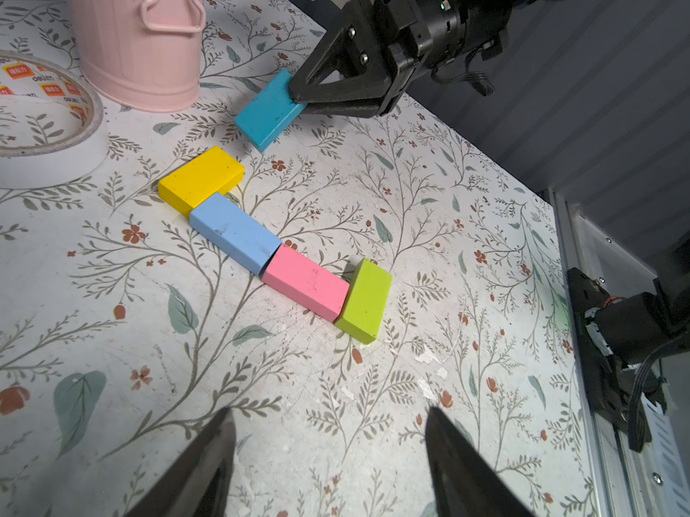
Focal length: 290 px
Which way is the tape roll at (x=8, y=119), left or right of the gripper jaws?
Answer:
Left.
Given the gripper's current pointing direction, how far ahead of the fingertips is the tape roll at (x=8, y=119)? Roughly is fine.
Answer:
15 centimeters.
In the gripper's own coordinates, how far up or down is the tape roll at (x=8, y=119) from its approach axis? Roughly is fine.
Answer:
Up by 8 centimeters.
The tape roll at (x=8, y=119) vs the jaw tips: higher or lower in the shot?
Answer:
Higher.
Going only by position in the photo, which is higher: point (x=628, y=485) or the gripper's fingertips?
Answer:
The gripper's fingertips.
